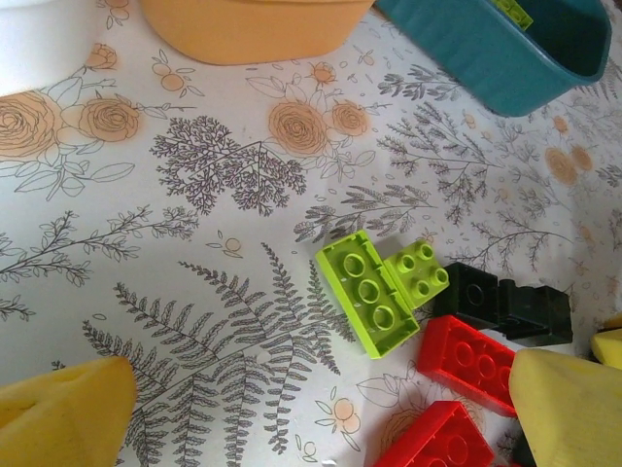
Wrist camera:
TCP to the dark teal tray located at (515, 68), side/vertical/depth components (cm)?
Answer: Right by 15 cm / up by 6 cm / forward by 24 cm.
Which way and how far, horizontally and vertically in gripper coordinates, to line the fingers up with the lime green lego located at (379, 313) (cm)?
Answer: Right by 3 cm / down by 6 cm.
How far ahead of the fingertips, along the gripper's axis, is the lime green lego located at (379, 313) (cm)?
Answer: 10 cm.
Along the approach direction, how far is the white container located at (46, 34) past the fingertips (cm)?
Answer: 10 cm.
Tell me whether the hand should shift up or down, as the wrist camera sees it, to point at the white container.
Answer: Up.
